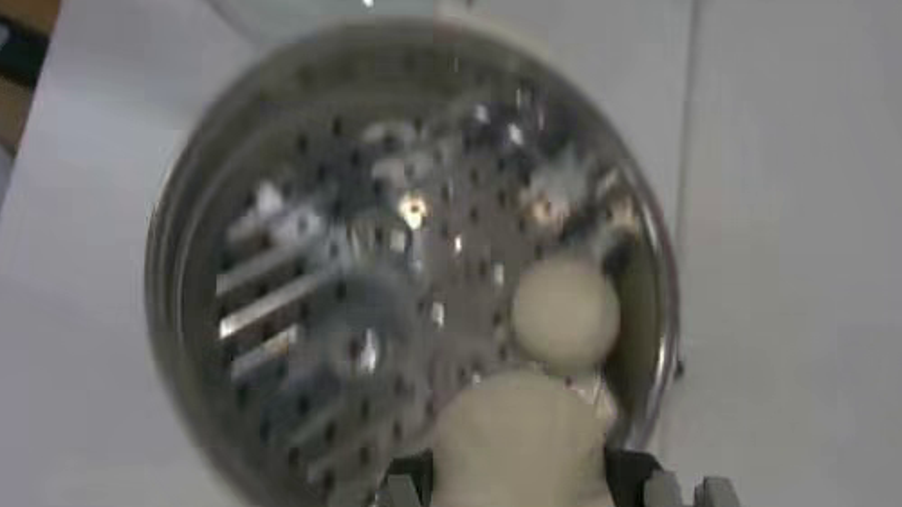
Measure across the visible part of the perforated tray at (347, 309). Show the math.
Physical span ≈ 29.7 cm
Edge pixels: (151, 330), (648, 187)
Span in the image = √((648 − 151)² + (330 − 187)²) = 517 px
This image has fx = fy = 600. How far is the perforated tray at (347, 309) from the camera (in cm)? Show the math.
Depth = focal length × physical span / span in the image = 600 × 29.7 / 517 = 34.5 cm
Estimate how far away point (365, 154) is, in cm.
38.1
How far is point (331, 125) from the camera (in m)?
0.366
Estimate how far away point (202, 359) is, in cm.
32.9
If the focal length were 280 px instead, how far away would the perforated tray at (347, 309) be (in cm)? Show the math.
Depth = focal length × physical span / span in the image = 280 × 29.7 / 517 = 16.1 cm
